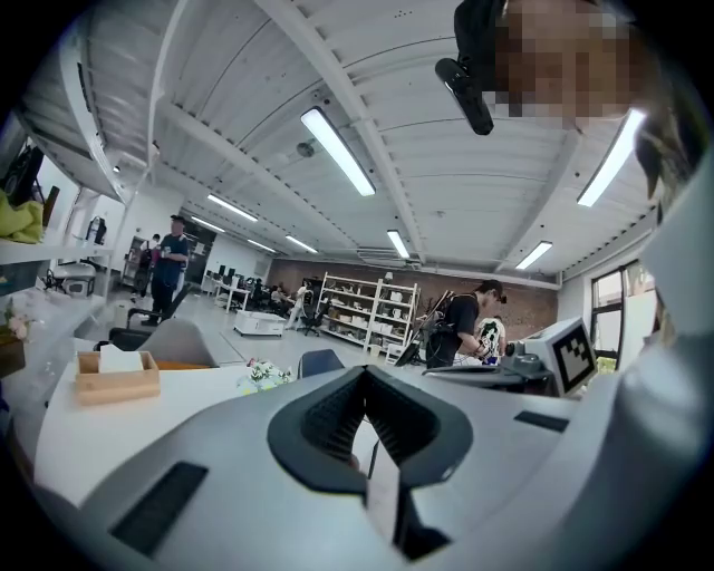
Seen from the camera, which is farther off, the spot at (398,261) or the spot at (425,193)?
A) the spot at (398,261)
B) the spot at (425,193)
A) the spot at (398,261)

Range to the spot at (242,288)?
A) 4.31 m
B) 0.53 m
C) 1.07 m
D) 2.15 m
A) 4.31 m

How far off is the spot at (360,352) from whoever took this picture?
A) 2.48 m
B) 4.01 m
C) 6.49 m
B) 4.01 m

Given 8 m, is the spot at (277,211) nearer the camera than that?
A) No
B) Yes
B) Yes

